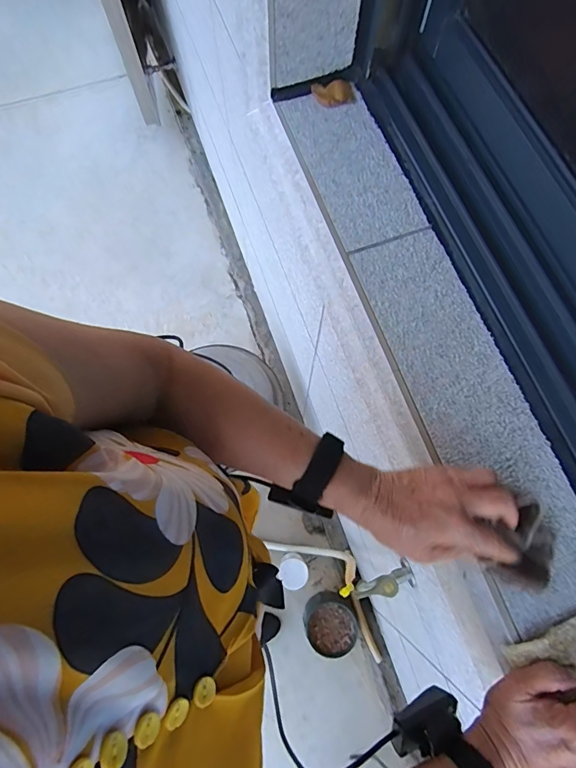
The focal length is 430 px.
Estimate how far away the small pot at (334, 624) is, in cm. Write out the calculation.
Endpoints: (329, 590), (329, 658)
True size ~ 19.5 cm
Size in the image = 658 - 590 = 68 px
Distance from the camera = focal length * true size / size in the image = 430 * 19.5 / 68 = 123.3 cm
